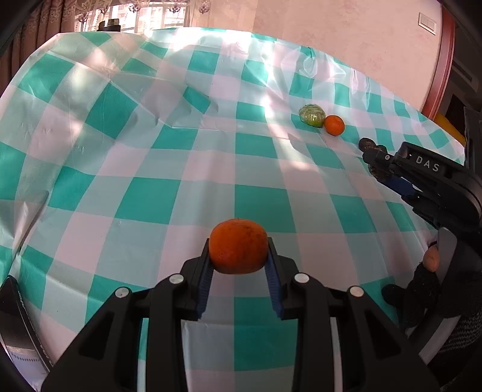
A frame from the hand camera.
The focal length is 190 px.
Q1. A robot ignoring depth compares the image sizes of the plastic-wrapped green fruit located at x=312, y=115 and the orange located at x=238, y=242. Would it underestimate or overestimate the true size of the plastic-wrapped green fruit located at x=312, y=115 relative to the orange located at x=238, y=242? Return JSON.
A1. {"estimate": "underestimate"}

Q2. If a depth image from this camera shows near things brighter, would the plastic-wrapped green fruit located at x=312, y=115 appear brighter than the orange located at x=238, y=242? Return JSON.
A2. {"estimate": "no"}

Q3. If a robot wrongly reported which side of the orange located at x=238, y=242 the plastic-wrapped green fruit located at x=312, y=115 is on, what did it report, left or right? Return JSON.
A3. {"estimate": "left"}

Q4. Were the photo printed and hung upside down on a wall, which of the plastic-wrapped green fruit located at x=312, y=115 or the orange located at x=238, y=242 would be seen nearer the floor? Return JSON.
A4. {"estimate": "the plastic-wrapped green fruit"}

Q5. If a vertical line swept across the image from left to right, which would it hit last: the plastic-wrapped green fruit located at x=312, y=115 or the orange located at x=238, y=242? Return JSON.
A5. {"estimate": "the plastic-wrapped green fruit"}

